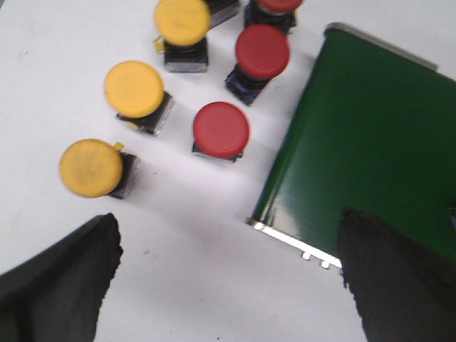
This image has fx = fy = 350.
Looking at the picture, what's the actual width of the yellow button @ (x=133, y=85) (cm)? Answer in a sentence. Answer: Measured across, the yellow button @ (x=133, y=85) comes to 3.8 cm.
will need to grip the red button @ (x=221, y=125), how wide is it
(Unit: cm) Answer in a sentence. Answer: For the red button @ (x=221, y=125), the width is 3.6 cm.
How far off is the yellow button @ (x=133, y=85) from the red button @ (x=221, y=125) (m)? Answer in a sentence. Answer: The actual distance between the red button @ (x=221, y=125) and the yellow button @ (x=133, y=85) is close to 0.062 m.
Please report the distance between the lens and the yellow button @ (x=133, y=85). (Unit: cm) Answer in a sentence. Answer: The z-distance from the camera to the yellow button @ (x=133, y=85) is 22.6 cm.
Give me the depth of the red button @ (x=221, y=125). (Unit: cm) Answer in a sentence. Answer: The red button @ (x=221, y=125) has a depth from the camera of 22.8 cm.
